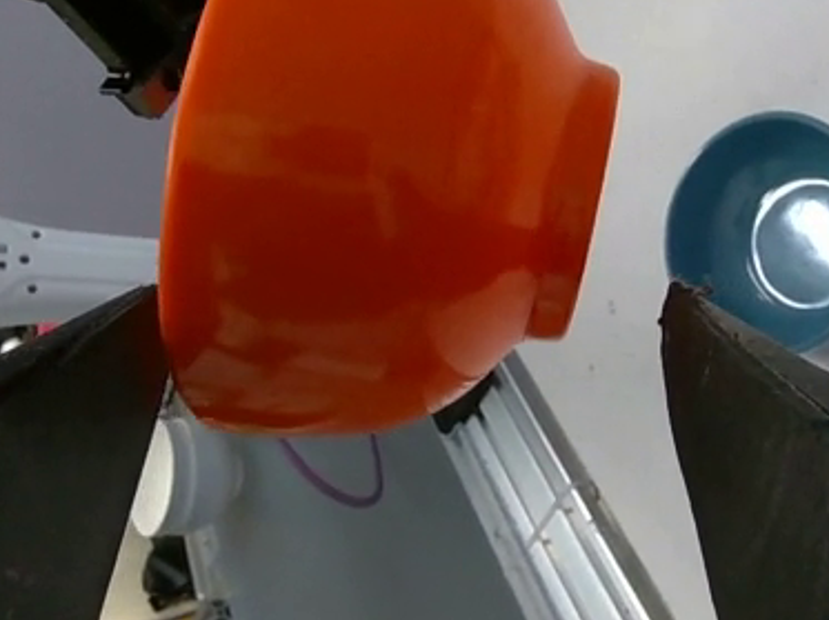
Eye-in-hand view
Sideways, where's the blue bowl @ <778, 225> compared to the fingertips? (Unit: millimetres) Tell me briefly.
Answer:
175 mm right to line up with the blue bowl @ <778, 225>.
how far is the plain orange bowl @ <394, 118> away from the gripper tips
(Unit: millimetres) Tell me briefly.
Answer:
My estimate: 40 mm.
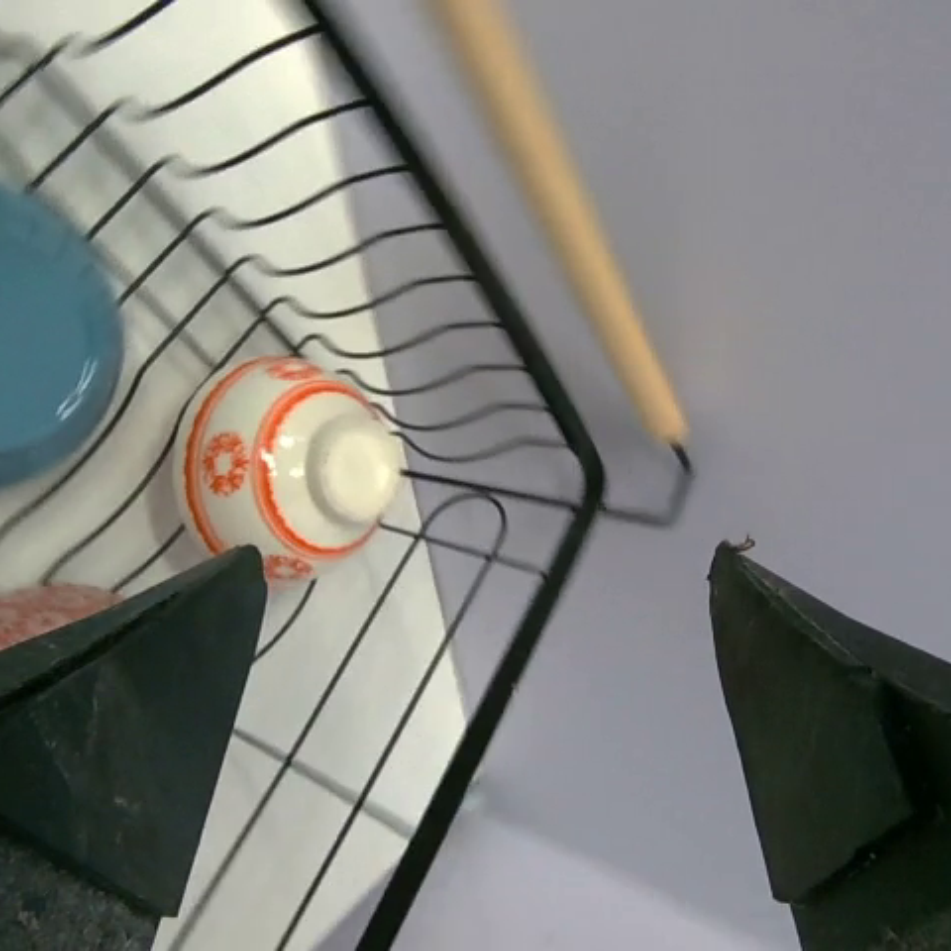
Sideways, where's the rack @ <8, 94> compared to the fingertips? (Unit: millimetres) Tell me briefly.
Answer:
194 mm left to line up with the rack @ <8, 94>.
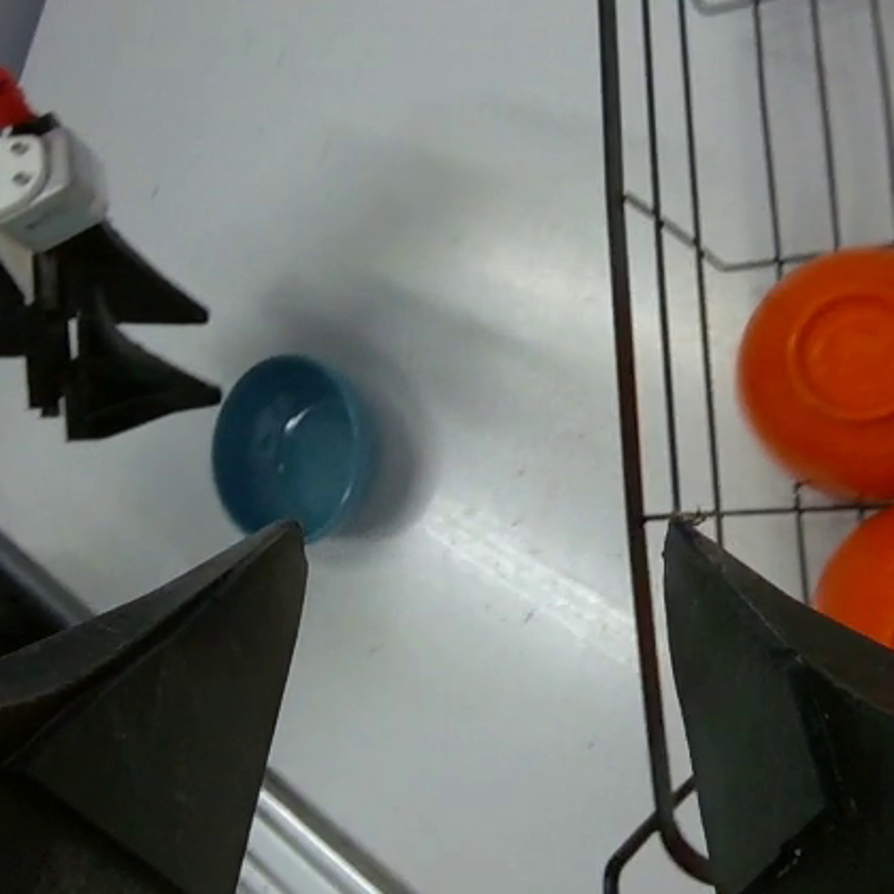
Sideways, where's the plain orange bowl @ <869, 373> compared to the fingertips? (Unit: millimetres) Reply in plain English.
Answer:
140 mm right to line up with the plain orange bowl @ <869, 373>.
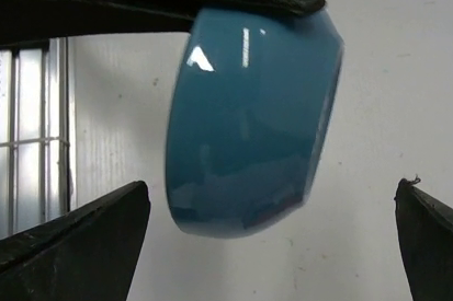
Sideways, where's the blue bowl @ <258, 77> compared to the fingertips? (Unit: millimetres) Tell me briefly.
Answer:
3 mm left to line up with the blue bowl @ <258, 77>.
